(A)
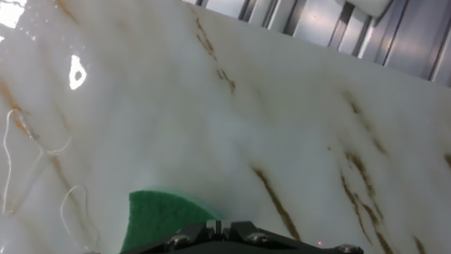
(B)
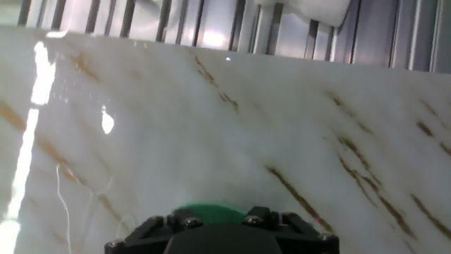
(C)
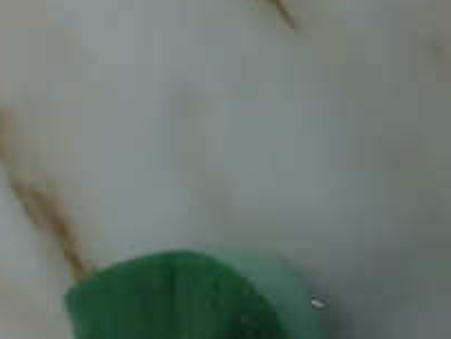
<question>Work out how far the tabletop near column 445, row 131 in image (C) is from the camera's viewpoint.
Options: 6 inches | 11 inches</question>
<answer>11 inches</answer>
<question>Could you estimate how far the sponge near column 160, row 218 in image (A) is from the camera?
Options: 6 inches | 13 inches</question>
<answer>13 inches</answer>
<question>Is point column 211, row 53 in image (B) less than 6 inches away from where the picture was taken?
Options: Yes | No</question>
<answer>No</answer>
